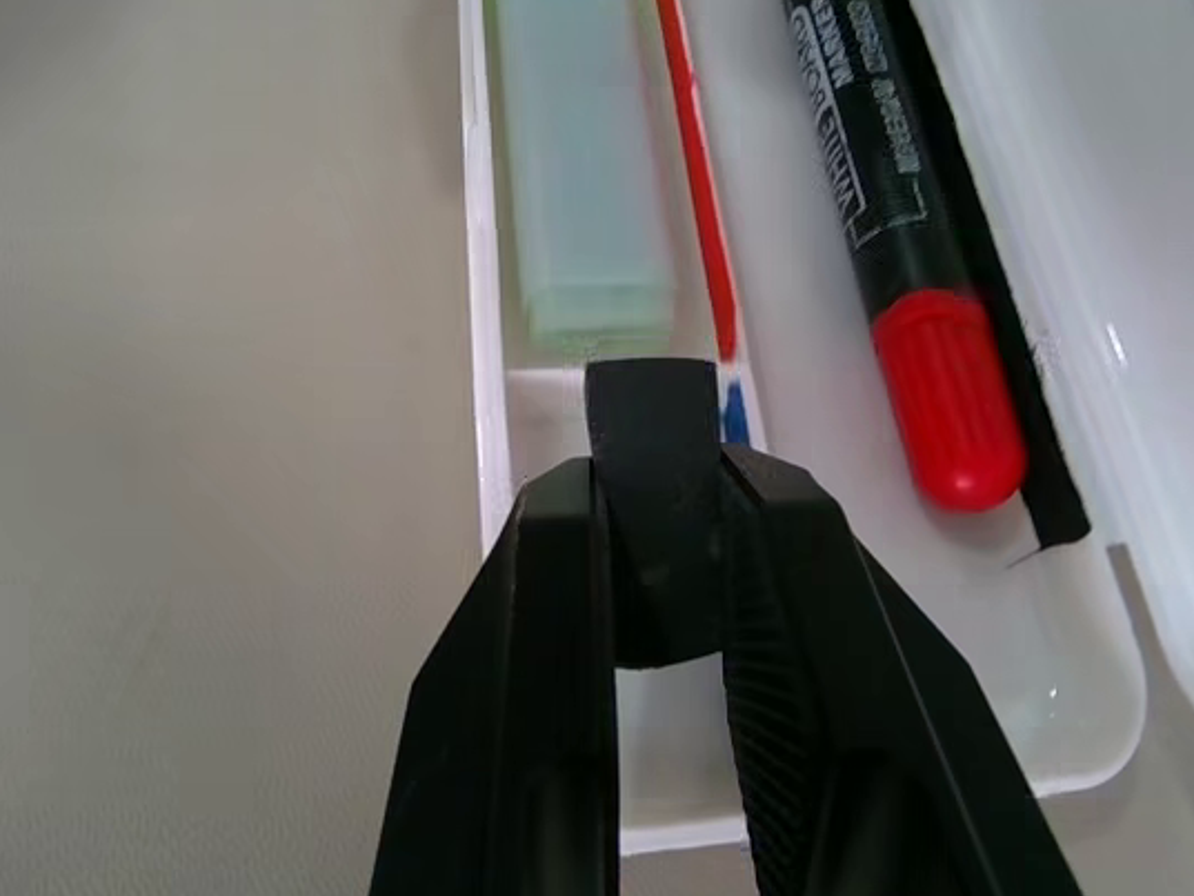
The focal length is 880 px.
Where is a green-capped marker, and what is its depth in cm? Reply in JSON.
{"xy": [579, 118], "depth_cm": 15.3}
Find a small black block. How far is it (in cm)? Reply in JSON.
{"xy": [657, 419], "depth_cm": 9.4}
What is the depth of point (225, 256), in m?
0.160
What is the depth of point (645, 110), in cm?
15.9
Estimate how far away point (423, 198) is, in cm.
16.9
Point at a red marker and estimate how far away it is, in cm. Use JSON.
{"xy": [901, 205], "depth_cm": 15.0}
